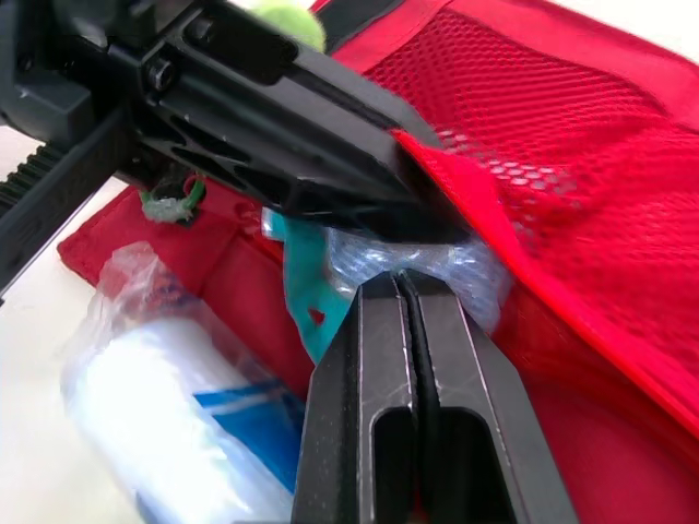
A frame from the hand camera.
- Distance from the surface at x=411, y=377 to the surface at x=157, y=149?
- 3.0 inches.
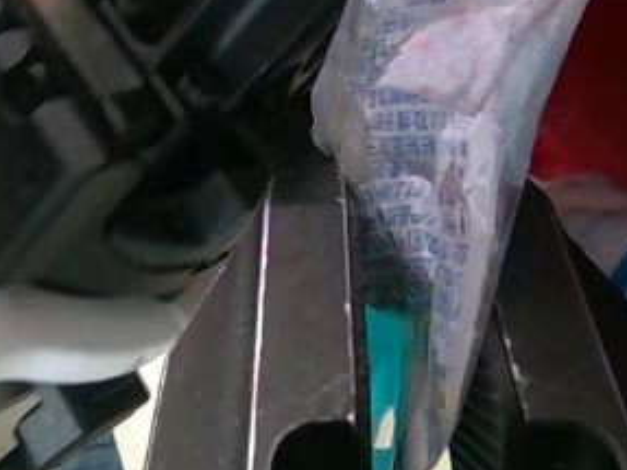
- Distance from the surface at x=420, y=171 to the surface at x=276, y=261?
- 0.5 inches.
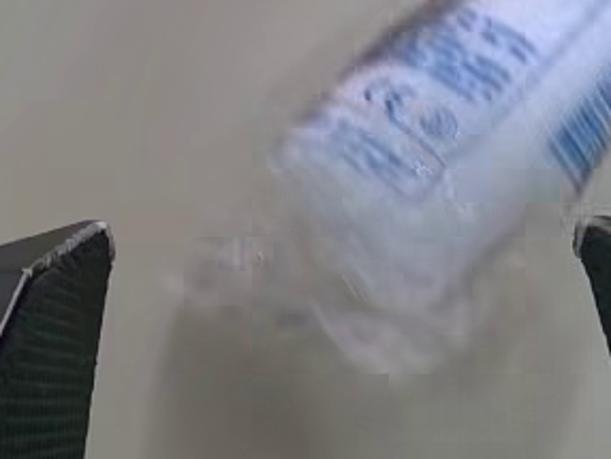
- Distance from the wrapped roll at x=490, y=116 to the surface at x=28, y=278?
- 2.6 inches.
